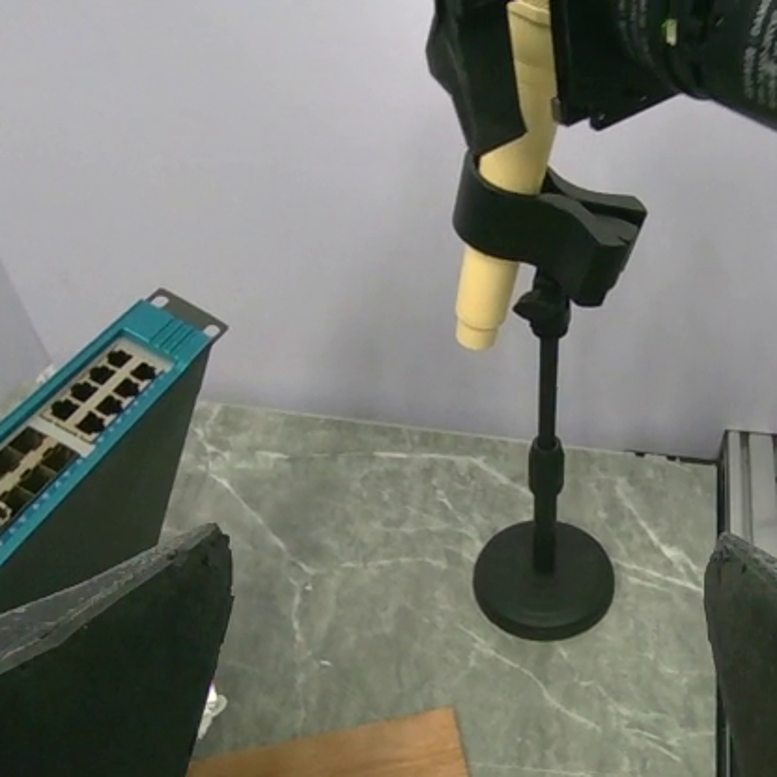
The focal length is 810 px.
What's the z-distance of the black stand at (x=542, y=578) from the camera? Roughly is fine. The black stand at (x=542, y=578) sits about 24 inches away.
